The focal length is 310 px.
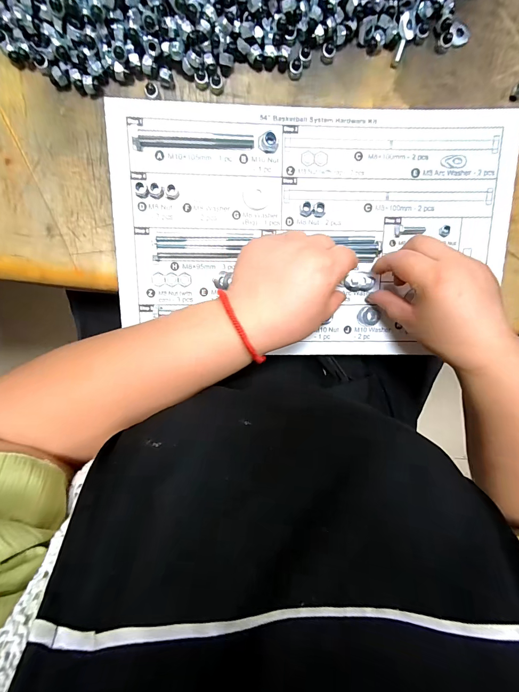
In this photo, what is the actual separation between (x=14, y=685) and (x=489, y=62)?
54.1 centimetres

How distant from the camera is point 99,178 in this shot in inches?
11.70

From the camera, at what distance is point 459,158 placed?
30.7 cm

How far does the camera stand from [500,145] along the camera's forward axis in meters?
0.303

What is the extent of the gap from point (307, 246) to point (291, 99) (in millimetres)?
176

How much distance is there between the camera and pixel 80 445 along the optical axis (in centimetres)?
21.9

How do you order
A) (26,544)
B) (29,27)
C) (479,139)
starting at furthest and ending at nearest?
(479,139), (29,27), (26,544)

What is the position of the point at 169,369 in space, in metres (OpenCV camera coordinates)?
(-0.067, 0.017, 0.230)

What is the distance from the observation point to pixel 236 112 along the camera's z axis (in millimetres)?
292

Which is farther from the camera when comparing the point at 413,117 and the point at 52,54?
the point at 413,117

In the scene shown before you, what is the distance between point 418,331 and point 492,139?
214 millimetres

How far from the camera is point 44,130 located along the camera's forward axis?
11.36 inches

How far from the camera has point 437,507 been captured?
0.636 feet

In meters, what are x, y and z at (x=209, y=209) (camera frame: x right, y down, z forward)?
(-0.050, -0.135, 0.304)

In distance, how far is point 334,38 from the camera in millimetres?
283

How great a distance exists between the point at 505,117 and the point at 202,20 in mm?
297

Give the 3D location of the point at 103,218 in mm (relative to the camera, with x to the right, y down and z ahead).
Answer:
(-155, -126, 304)

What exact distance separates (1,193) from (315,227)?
0.999 feet

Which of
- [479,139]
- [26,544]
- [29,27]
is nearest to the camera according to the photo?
[26,544]

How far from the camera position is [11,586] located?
13.3 cm

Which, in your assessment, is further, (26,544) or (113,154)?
(113,154)

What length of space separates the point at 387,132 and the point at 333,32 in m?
0.099

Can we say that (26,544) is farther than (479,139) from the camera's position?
No
